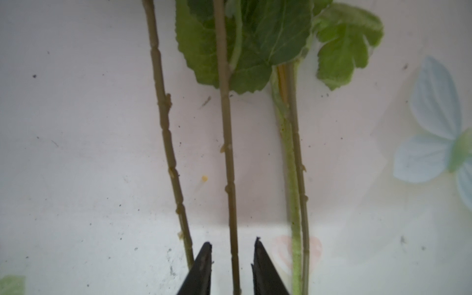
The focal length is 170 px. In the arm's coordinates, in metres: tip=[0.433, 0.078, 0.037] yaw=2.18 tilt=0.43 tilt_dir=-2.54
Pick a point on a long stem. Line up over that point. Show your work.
Long stem: pixel (189, 253)
Going straight down, the gripper lands at: (232, 226)
Offset right in the image ~ -0.032 m
Offset up in the image ~ -0.019 m
Image right, in the arm's axes = (cos(yaw), sin(yaw)) = (cos(2.18), sin(2.18)) = (-0.572, 0.820)
Image up, in the arm's axes = (-sin(yaw), cos(yaw)) = (-0.820, -0.572)
Move = offset right * image right + offset up * image up = -0.032 * (-0.572, 0.820) + (-0.019) * (-0.820, -0.572) = (0.034, -0.015) m
New position = tip + move = (0.433, 0.078) + (0.034, -0.015) = (0.467, 0.063) m
Distance to move = sqrt(0.034**2 + (-0.015)**2) = 0.037 m
Already lined up (within 0.02 m)? 0.037 >= 0.02, so no
